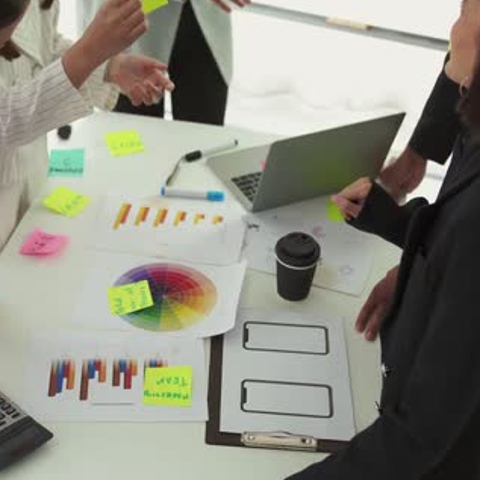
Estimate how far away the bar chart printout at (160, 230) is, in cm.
151.6
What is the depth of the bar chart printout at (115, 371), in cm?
119.8
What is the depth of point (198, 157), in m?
1.744
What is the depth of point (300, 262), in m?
1.311
